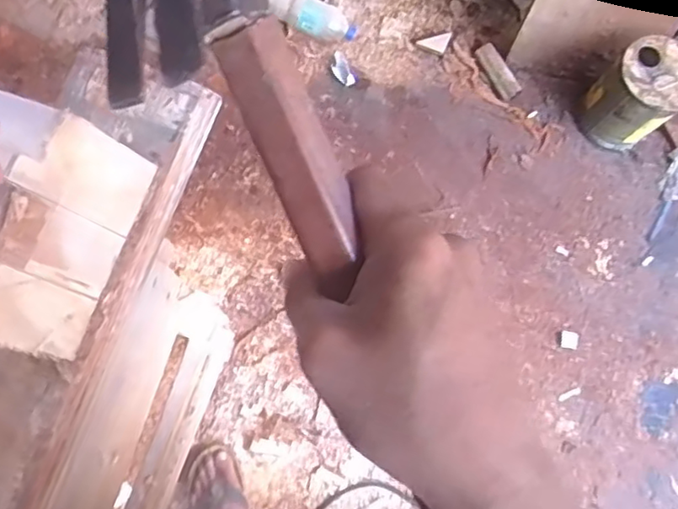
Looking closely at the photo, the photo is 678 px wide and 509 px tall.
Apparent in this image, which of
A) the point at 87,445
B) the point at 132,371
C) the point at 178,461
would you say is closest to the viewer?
the point at 87,445

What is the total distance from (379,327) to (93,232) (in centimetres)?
33.0

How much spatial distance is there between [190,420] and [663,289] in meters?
1.045

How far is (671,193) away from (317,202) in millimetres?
1437

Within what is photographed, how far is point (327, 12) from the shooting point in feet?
4.736

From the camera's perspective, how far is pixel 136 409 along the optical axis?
620 mm

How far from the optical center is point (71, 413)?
48.1cm

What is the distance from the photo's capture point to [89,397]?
498 millimetres

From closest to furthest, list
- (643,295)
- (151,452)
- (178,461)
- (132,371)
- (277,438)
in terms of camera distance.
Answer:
1. (132,371)
2. (151,452)
3. (178,461)
4. (277,438)
5. (643,295)

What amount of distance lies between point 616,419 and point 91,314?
1.171m

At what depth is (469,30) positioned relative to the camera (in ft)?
5.004

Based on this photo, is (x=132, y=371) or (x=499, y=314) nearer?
(x=132, y=371)

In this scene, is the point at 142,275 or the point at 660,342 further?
the point at 660,342

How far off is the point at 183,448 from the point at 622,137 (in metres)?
1.141

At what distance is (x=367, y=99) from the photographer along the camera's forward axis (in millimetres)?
1438

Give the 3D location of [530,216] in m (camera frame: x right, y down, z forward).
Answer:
(0.429, -0.086, 1.388)

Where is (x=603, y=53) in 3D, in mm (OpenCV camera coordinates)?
(606, -461, 1422)

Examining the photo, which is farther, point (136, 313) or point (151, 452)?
point (151, 452)

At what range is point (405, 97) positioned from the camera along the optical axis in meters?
1.454

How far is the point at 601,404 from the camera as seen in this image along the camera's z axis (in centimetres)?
130.1

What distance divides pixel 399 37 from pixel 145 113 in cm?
110.3

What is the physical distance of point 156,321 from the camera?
1.962 ft

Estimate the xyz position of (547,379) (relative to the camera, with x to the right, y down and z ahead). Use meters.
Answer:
(0.438, 0.264, 1.304)
